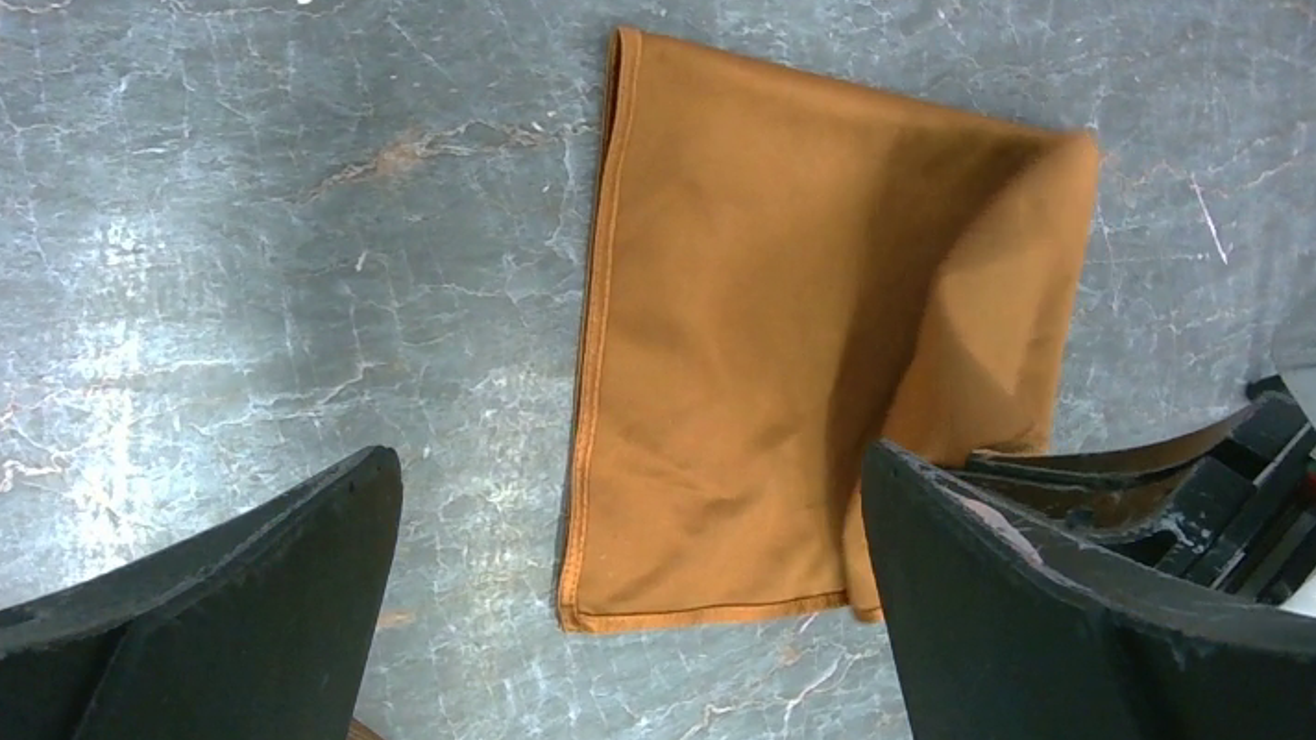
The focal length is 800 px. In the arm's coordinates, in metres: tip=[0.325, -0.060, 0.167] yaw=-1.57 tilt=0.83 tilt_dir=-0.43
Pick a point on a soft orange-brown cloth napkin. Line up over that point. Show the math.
Soft orange-brown cloth napkin: pixel (840, 232)
Going straight down, the gripper lands at: (452, 357)
Error right in the picture ≈ 0.172 m
Error up in the picture ≈ 0.045 m
Picture right, in the arm's axes = (cos(yaw), sin(yaw)) = (cos(-1.57), sin(-1.57)) = (0.001, -1.000)
Picture up, in the arm's axes = (-sin(yaw), cos(yaw)) = (1.000, 0.001)
Move = error right × picture right + error up × picture up = 0.172 × (0.001, -1.000) + 0.045 × (1.000, 0.001) = (0.045, -0.172) m
Goal = tip + move = (0.325, -0.060) + (0.045, -0.172) = (0.370, -0.232) m
Distance to move = √(0.045² + (-0.172)²) = 0.178 m
Lined up already (within 0.02 m)? 0.178 ≥ 0.02, so no
